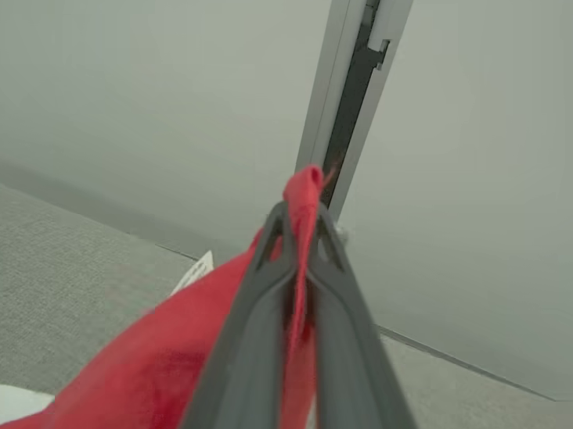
the spot at (114, 137) distance from viewpoint (cm): 56.4
distance the spot at (353, 1) to the spot at (223, 20) (cm): 15.1
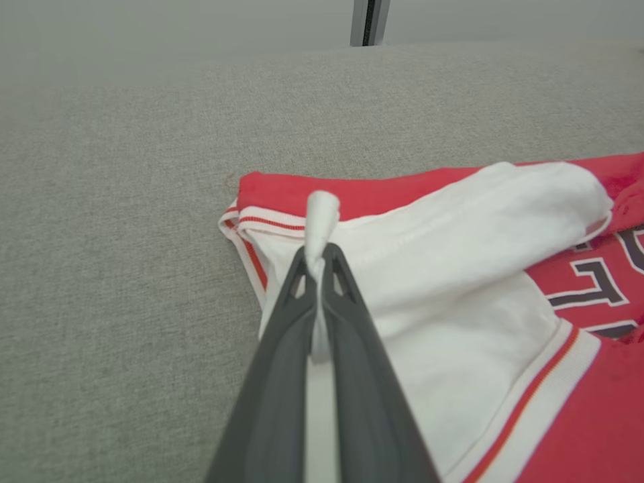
the spot at (342, 141) distance from viewpoint (cm): 23.8
distance the spot at (506, 226) to the spot at (472, 110) (cm): 16.5
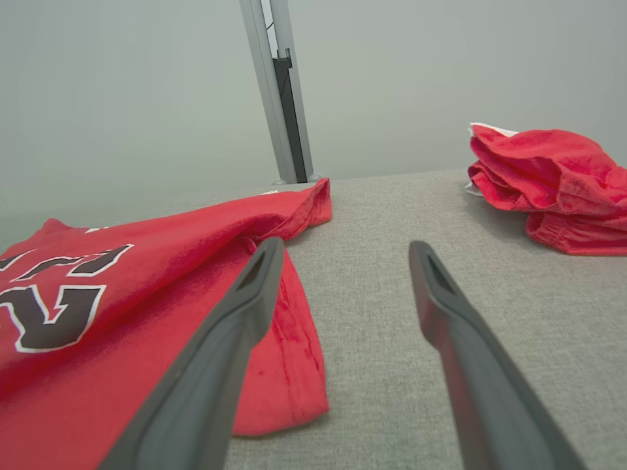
the spot at (199, 85) distance from viewpoint (cm): 64.2
distance the spot at (11, 392) to the spot at (359, 360) (cm): 19.6
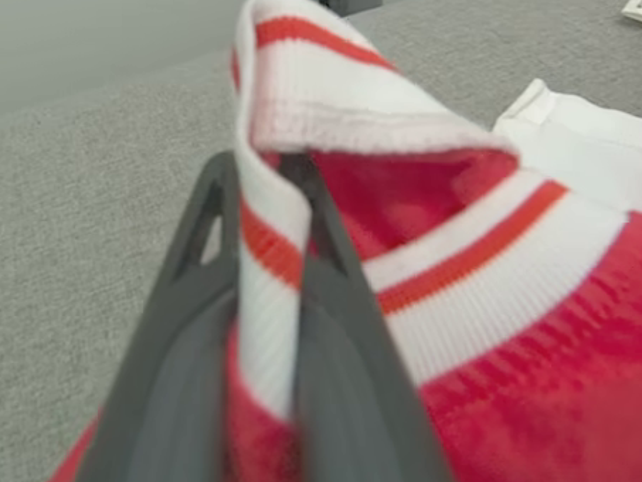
the spot at (220, 16) distance from viewpoint (cm): 62.4
distance the spot at (549, 29) to the spot at (19, 322) (cm): 26.4
